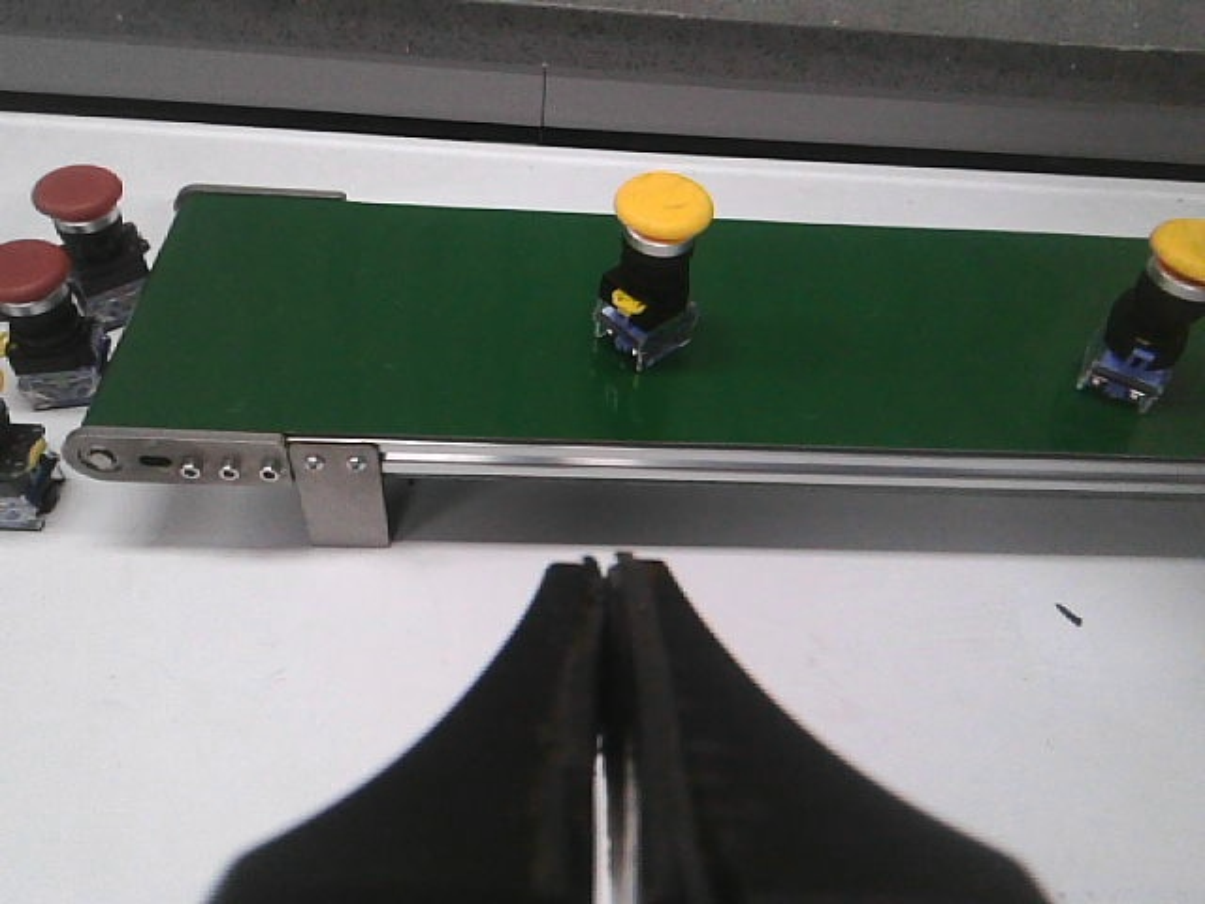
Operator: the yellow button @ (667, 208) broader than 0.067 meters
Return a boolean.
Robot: False
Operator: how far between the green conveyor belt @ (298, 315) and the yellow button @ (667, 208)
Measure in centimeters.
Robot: 16.4 centimeters.
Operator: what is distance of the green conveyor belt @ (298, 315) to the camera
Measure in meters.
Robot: 0.394 meters.
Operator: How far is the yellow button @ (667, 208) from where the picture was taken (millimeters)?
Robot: 352 millimeters.
